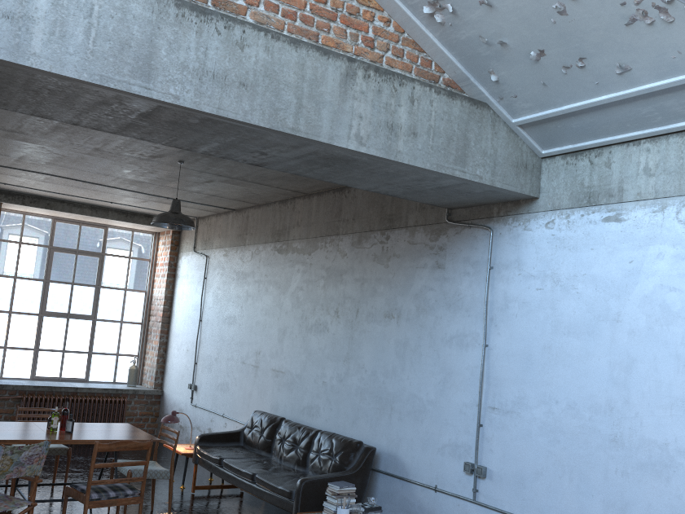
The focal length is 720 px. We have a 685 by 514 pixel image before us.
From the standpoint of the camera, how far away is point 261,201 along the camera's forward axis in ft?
34.0

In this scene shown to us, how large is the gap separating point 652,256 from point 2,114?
5.85 meters

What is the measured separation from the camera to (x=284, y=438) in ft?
27.6

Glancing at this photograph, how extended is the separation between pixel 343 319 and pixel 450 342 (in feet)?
6.05

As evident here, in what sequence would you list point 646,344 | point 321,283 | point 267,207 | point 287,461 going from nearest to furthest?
1. point 646,344
2. point 287,461
3. point 321,283
4. point 267,207

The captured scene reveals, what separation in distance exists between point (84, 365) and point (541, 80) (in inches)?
400

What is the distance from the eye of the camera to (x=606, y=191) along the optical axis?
5663 mm

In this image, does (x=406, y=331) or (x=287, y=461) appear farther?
(x=287, y=461)

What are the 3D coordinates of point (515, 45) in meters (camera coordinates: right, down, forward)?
(1.25, -1.52, 5.21)

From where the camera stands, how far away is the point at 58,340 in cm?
1262

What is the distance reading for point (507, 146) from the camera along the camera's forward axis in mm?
6020

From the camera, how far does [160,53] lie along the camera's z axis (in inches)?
172

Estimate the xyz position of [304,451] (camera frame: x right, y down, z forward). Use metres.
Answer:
(-0.43, 2.15, 8.02)

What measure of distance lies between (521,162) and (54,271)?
933 cm

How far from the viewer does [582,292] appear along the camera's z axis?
5723 millimetres

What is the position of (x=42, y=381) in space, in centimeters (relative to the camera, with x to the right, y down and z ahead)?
(-515, 214, 1229)

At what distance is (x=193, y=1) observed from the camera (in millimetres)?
4601

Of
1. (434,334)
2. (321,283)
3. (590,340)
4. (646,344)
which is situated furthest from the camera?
(321,283)

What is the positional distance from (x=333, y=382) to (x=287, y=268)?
6.32ft

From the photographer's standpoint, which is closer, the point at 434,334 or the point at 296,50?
the point at 296,50

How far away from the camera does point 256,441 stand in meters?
8.86

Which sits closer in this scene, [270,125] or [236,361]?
[270,125]

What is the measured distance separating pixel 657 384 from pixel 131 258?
10.3 m
